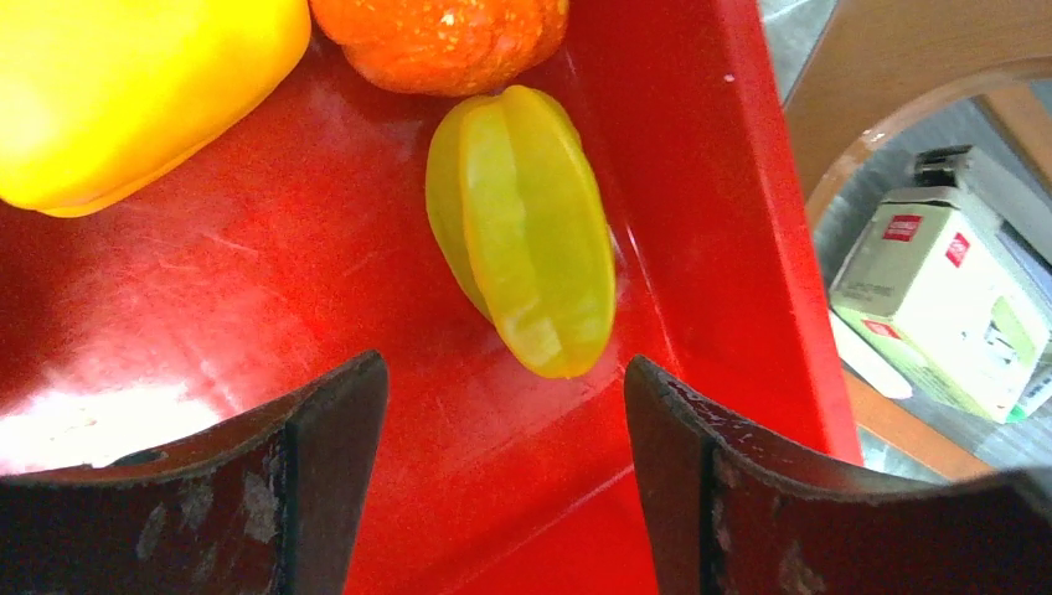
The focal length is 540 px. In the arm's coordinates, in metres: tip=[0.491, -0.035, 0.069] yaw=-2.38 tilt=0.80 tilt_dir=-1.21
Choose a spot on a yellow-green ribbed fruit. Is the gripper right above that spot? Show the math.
Yellow-green ribbed fruit: pixel (527, 223)
Spot straight below the gripper: (454, 324)
Offset right in the picture: about 0.008 m
Offset up in the picture: about 0.038 m
Picture right, in the arm's axes = (cos(yaw), sin(yaw)) = (cos(-2.38), sin(-2.38)) = (-0.724, -0.690)
Picture up, in the arm's axes = (-sin(yaw), cos(yaw)) = (0.690, -0.724)
Move = offset right * picture right + offset up * picture up = 0.008 * (-0.724, -0.690) + 0.038 * (0.690, -0.724) = (0.020, -0.033) m
New position = tip + move = (0.491, -0.035) + (0.020, -0.033) = (0.511, -0.068) m
Length of the move = sqrt(0.020^2 + (-0.033)^2) = 0.039 m
Lined up (within 0.02 m)? 0.039 >= 0.02, so no
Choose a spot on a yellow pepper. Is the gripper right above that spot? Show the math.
Yellow pepper: pixel (137, 87)
Spot straight below the gripper: (454, 324)
Offset right in the picture: about -0.078 m
Offset up in the picture: about 0.065 m
Picture right, in the arm's axes = (cos(yaw), sin(yaw)) = (cos(-2.38), sin(-2.38)) = (-0.724, -0.690)
Picture up, in the arm's axes = (-sin(yaw), cos(yaw)) = (0.690, -0.724)
Move = offset right * picture right + offset up * picture up = -0.078 * (-0.724, -0.690) + 0.065 * (0.690, -0.724) = (0.101, 0.007) m
New position = tip + move = (0.491, -0.035) + (0.101, 0.007) = (0.592, -0.028) m
Length of the move = sqrt(0.101^2 + 0.007^2) = 0.101 m
Lined up (within 0.02 m)? 0.101 >= 0.02, so no
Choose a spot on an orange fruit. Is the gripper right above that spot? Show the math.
Orange fruit: pixel (441, 37)
Spot straight below the gripper: (454, 324)
Offset right in the picture: about -0.017 m
Offset up in the picture: about 0.082 m
Picture right, in the arm's axes = (cos(yaw), sin(yaw)) = (cos(-2.38), sin(-2.38)) = (-0.724, -0.690)
Picture up, in the arm's axes = (-sin(yaw), cos(yaw)) = (0.690, -0.724)
Move = offset right * picture right + offset up * picture up = -0.017 * (-0.724, -0.690) + 0.082 * (0.690, -0.724) = (0.069, -0.048) m
New position = tip + move = (0.491, -0.035) + (0.069, -0.048) = (0.560, -0.083) m
Length of the move = sqrt(0.069^2 + (-0.048)^2) = 0.084 m
Lined up (within 0.02 m)? 0.084 >= 0.02, so no
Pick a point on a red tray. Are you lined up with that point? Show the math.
Red tray: pixel (695, 223)
Spot straight below the gripper: (454, 324)
Offset right in the picture: about 0.076 m
Offset up in the picture: about 0.037 m
Picture right, in the arm's axes = (cos(yaw), sin(yaw)) = (cos(-2.38), sin(-2.38)) = (-0.724, -0.690)
Picture up, in the arm's axes = (-sin(yaw), cos(yaw)) = (0.690, -0.724)
Move = offset right * picture right + offset up * picture up = 0.076 * (-0.724, -0.690) + 0.037 * (0.690, -0.724) = (-0.029, -0.079) m
New position = tip + move = (0.491, -0.035) + (-0.029, -0.079) = (0.462, -0.114) m
Length of the move = sqrt((-0.029)^2 + (-0.079)^2) = 0.084 m
Lined up (within 0.02 m)? 0.084 >= 0.02, so no
